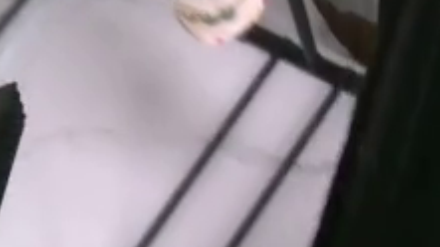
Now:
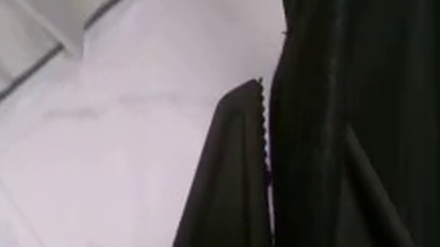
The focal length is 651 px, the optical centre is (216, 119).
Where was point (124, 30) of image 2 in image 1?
[3, 73]
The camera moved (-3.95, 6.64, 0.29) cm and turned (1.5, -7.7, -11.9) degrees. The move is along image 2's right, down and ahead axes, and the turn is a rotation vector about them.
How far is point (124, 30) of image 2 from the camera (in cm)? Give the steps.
Match in image 1: (3, 73)
Lens distortion: small
With the camera's turn undone = (3, 73) rotated by (-1.5, 7.7, 11.9) degrees = (108, 59)
Shift in y = 59 - 30 = 29 px
Pixels from centre = 59 - 119 = -60 px
Depth = (focal length · move down - pixels from centre · move ahead) / shift = (651 · 6.64 - (-60) · 0.29) / 29 = (4322.64 - (-17.4)) / 29 = 4340.04 / 29 = 149.7 cm
